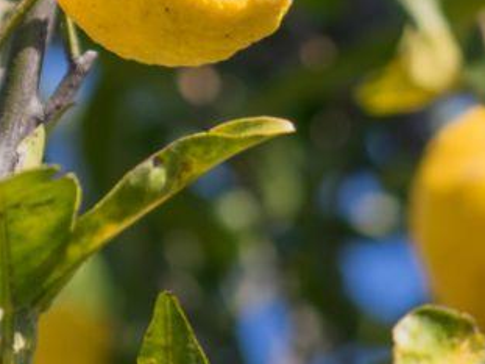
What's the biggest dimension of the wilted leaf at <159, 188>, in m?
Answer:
0.064
